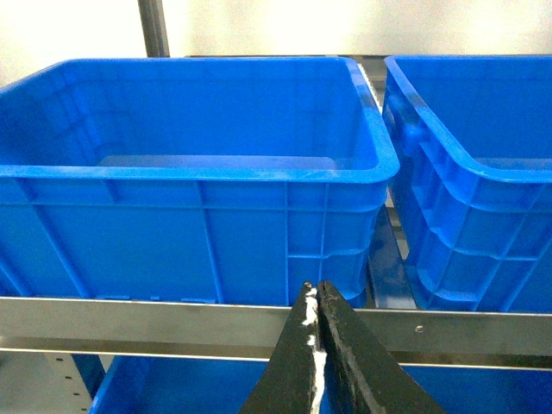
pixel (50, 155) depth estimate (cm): 47.2
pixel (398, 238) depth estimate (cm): 42.3
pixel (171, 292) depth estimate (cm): 33.6
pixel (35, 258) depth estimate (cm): 31.7
